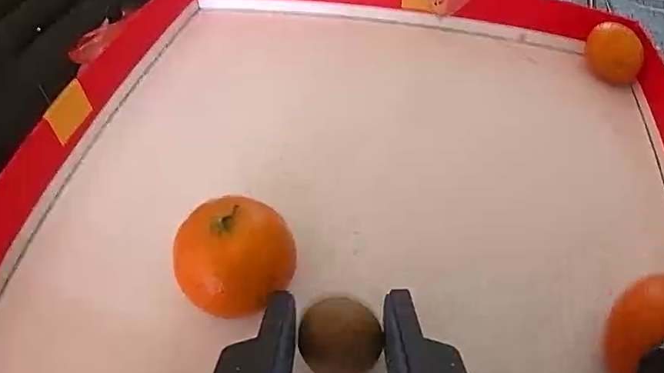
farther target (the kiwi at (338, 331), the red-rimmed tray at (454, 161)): The red-rimmed tray.
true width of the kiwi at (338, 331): 2.0 centimetres.
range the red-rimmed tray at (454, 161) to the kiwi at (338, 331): 9.3 centimetres.
